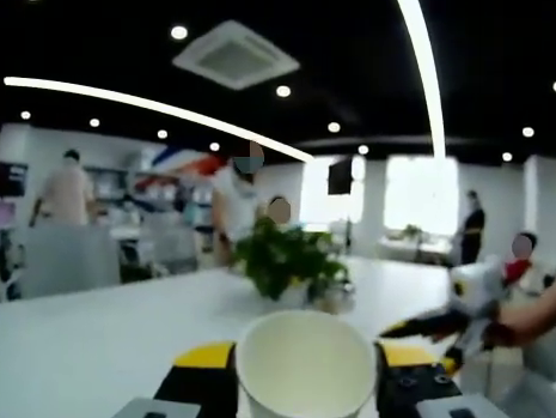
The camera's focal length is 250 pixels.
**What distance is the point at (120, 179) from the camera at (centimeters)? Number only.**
443.2

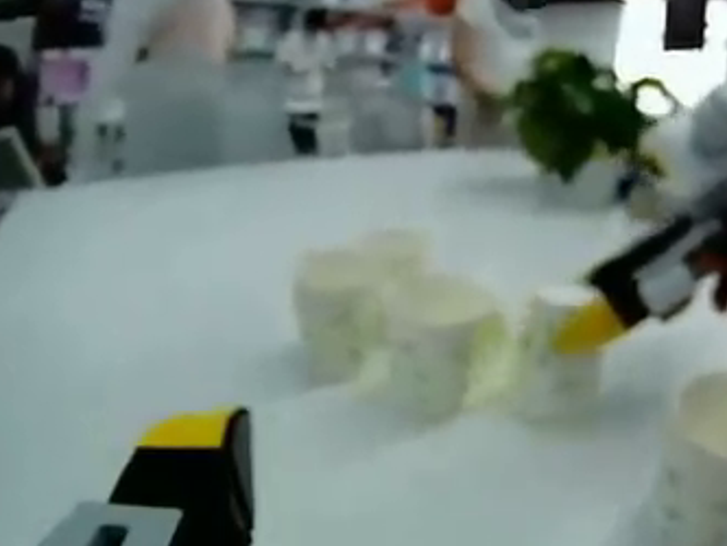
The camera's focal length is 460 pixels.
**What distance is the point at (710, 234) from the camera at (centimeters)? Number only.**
21.8

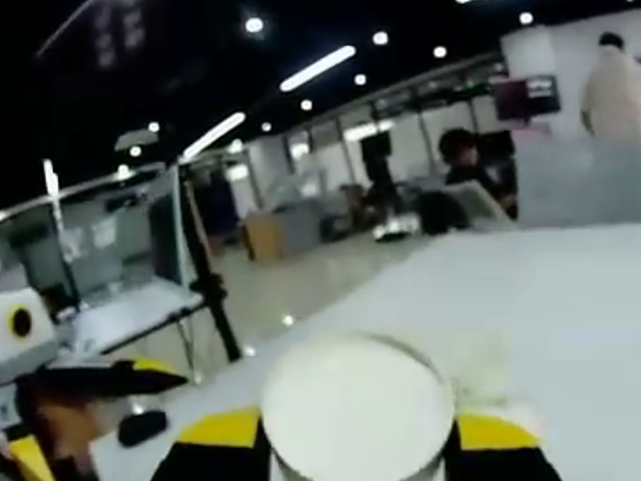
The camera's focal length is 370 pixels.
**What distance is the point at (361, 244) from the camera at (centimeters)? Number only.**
539.8

